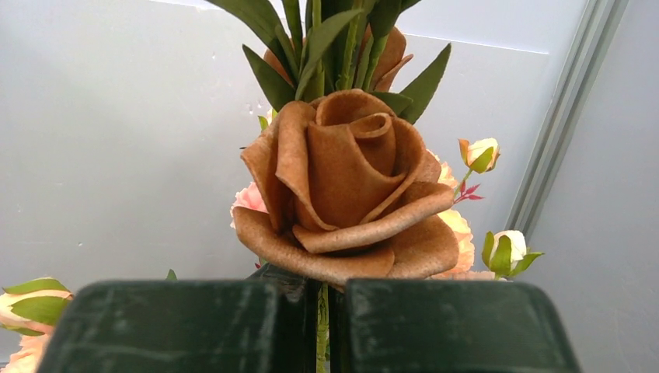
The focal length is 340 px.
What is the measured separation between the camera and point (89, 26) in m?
0.398

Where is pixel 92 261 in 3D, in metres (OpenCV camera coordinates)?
(-0.376, 0.116, 0.522)

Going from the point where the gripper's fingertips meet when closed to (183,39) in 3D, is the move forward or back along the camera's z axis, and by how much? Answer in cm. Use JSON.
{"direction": "forward", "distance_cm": 26.6}

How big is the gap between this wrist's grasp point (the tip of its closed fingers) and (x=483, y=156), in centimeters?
18.9

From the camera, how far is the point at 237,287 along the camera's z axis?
34mm

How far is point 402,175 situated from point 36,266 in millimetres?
653

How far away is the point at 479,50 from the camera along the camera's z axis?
1.509 ft

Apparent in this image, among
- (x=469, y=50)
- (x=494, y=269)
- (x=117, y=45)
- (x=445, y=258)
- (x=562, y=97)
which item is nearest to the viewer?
(x=445, y=258)

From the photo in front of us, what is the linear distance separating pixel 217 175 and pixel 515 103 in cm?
45.6

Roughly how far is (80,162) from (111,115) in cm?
8.6

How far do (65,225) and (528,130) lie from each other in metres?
0.718

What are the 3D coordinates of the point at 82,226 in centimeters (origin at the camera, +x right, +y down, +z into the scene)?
(-37.2, 5.9, 49.8)

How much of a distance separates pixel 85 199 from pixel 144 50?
0.235 metres

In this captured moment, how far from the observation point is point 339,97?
88 mm

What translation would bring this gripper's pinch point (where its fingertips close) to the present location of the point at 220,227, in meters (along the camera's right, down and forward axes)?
(-0.172, 0.046, 0.377)

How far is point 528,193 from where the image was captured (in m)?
0.546

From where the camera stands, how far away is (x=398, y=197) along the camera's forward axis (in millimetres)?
83

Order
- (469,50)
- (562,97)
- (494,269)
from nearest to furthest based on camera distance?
(494,269)
(469,50)
(562,97)

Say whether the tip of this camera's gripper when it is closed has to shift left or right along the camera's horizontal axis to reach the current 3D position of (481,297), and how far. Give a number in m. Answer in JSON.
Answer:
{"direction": "right", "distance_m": 0.018}

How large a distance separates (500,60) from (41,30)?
0.585 metres

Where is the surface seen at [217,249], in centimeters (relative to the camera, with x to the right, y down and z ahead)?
(-18.4, 10.1, 54.2)

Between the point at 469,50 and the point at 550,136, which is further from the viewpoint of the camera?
the point at 550,136

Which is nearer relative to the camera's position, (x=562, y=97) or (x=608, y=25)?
(x=608, y=25)

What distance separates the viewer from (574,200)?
480mm

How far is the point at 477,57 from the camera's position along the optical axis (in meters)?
0.464

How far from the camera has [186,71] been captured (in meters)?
0.431

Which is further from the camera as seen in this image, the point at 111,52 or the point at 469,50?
the point at 469,50
